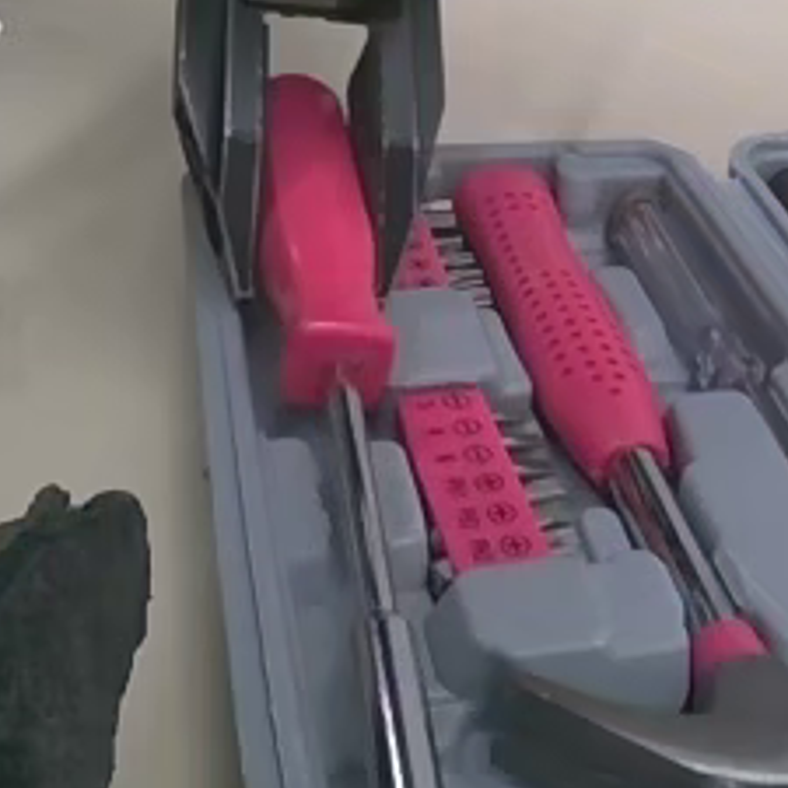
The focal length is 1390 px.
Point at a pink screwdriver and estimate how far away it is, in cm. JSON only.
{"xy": [590, 383], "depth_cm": 25.2}
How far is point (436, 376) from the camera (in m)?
0.25
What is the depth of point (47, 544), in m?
0.08
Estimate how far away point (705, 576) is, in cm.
22.1
